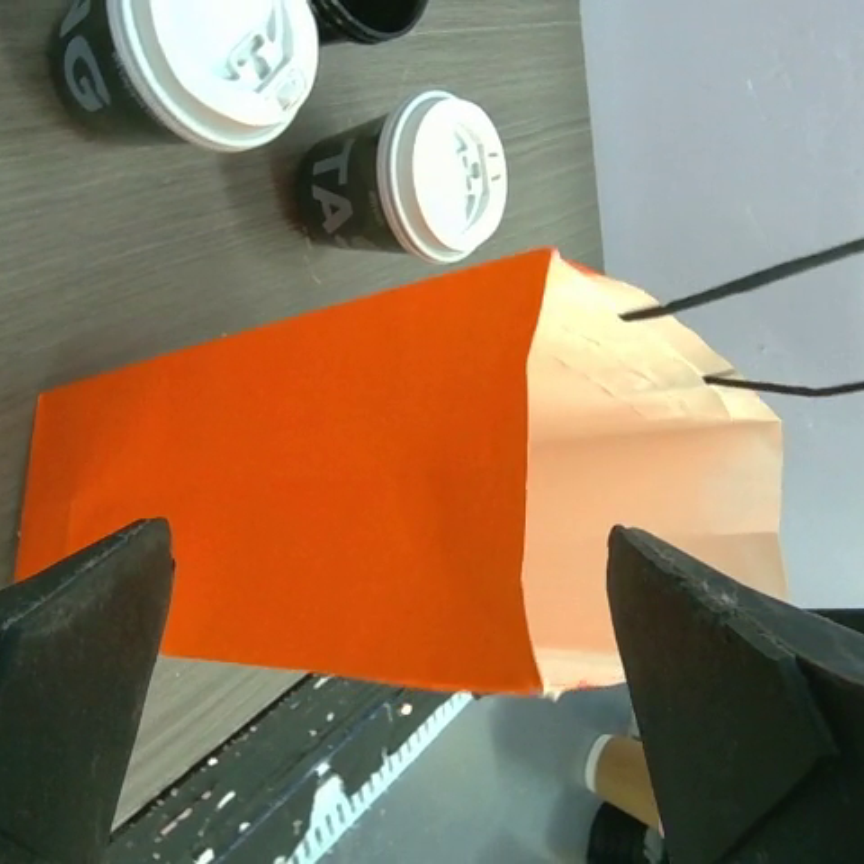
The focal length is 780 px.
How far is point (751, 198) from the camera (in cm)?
68.9
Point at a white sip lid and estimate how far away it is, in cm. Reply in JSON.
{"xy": [222, 54], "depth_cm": 29.8}
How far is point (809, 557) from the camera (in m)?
0.791
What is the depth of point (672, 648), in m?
0.112
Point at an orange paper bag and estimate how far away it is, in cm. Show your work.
Pixel: (396, 450)
Edge pixels: (394, 290), (403, 684)
Size in pixels = sqrt((403 - 394)**2 + (684 - 290)**2) = 394 px
True size ~ 10.5 cm
Depth = focal length * true size / size in pixels = 780 * 10.5 / 394 = 20.8 cm
